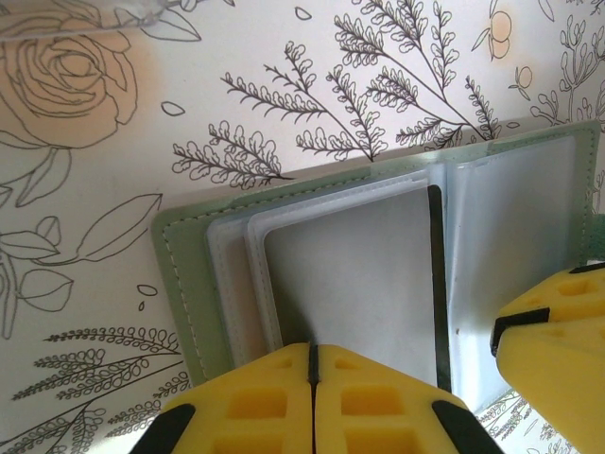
<question>Am I right that the point at column 402, row 397 is closer to the camera than the point at column 311, row 250, or not? (Y/N)</question>
<answer>Y</answer>
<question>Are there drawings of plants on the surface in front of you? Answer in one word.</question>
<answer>Yes</answer>
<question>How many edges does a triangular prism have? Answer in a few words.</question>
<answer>Nine edges</answer>
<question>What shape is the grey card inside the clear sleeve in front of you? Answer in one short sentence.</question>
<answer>It is a rectangle.</answer>
<question>please estimate depth for the point at column 271, row 255</question>
<answer>92 mm</answer>
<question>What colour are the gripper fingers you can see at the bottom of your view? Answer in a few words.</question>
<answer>Bright yellow with black parts</answer>
